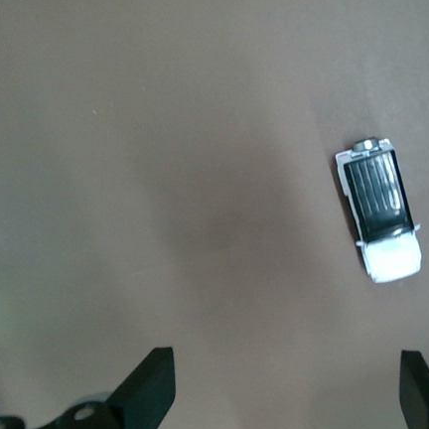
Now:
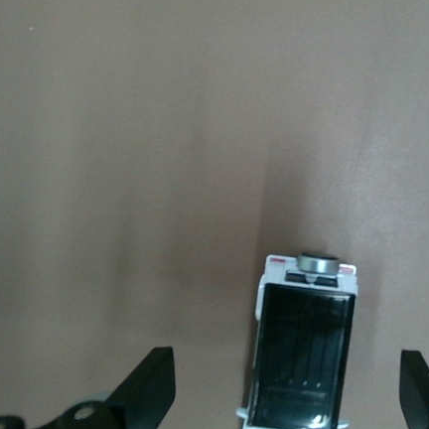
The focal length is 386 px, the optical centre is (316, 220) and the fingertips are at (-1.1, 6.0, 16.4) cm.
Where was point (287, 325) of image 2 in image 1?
[364, 182]
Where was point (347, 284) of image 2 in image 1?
[386, 147]
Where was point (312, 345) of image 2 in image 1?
[382, 186]
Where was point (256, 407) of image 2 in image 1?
[365, 234]
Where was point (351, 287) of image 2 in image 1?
[389, 147]
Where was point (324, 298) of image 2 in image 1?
[377, 158]
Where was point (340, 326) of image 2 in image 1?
[392, 169]
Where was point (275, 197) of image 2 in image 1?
[324, 120]
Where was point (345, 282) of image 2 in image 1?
[385, 147]
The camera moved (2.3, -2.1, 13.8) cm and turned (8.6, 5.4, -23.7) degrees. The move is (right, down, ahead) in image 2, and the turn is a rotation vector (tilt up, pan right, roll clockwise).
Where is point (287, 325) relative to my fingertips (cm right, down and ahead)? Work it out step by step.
In image 1: (364, 182)
Lens distortion: small
Corrected for the turn = (364, 182) rotated by (-8.6, -5.4, 23.7) degrees = (328, 253)
Shift in y = 253 − 325 = -72 px
Pixels from centre = 253 − 220 = 33 px
Depth = (focal length × move down − pixels from centre × move ahead) ÷ shift = (386 × (-2.1) − 33 × 13.8) ÷ (-72) = (-810.6 − 455.4) ÷ (-72) = -1266 ÷ (-72) = 17.6 cm
Right of the camera = (x − centre x) × depth ÷ focal length = (287 − 316) × 17.6 ÷ 386 = -1.3 cm
Down from the camera = (y − centre y) × depth ÷ focal length = (325 − 220) × 17.6 ÷ 386 = 4.8 cm
Offset = (right, down, depth) − fingertips = (-1.3, 4.8, 17.6) − (-1.1, 6.0, 16.4) = (-0.2, -1.2, 1.2) cm
Between the fingers? maybe
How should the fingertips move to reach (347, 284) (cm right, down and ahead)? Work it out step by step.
In image 1: (386, 147)
Lens distortion: small
Corrected for the turn = (386, 147) rotated by (-8.6, -5.4, 23.7) degrees = (360, 231)
Shift in y = 231 − 284 = -53 px
Pixels from centre = 231 − 220 = 11 px
Depth = (focal length × move down − pixels from centre × move ahead) ÷ shift = (386 × (-2.1) − 11 × 13.8) ÷ (-53) = (-810.6 − 151.8) ÷ (-53) = -962.4 ÷ (-53) = 18.2 cm
Right of the camera = (x − centre x) × depth ÷ focal length = (347 − 316) × 18.2 ÷ 386 = 1.5 cm
Down from the camera = (y − centre y) × depth ÷ focal length = (284 − 220) × 18.2 ÷ 386 = 3.0 cm
Offset = (right, down, depth) − fingertips = (1.5, 3.0, 18.2) − (-1.1, 6.0, 16.4) = (2.6, -3.0, 1.8) cm
Between the fingers? no
